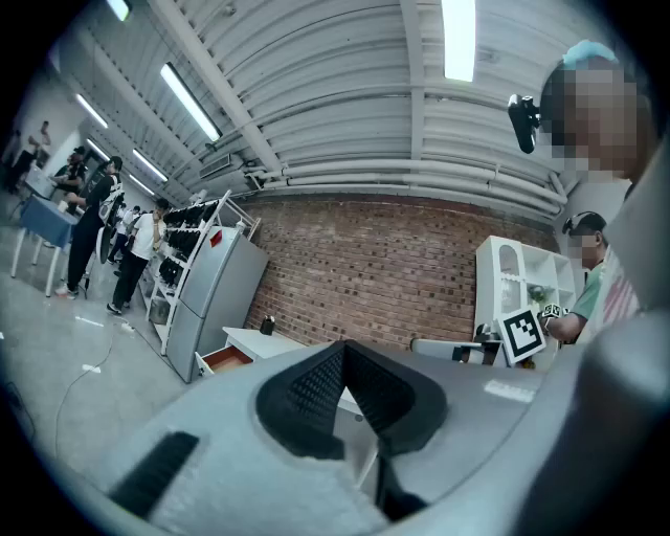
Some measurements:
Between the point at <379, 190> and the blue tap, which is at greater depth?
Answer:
Can't see any blue tap.
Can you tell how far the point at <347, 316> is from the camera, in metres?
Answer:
1.34
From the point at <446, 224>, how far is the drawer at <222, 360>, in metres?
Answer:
2.28
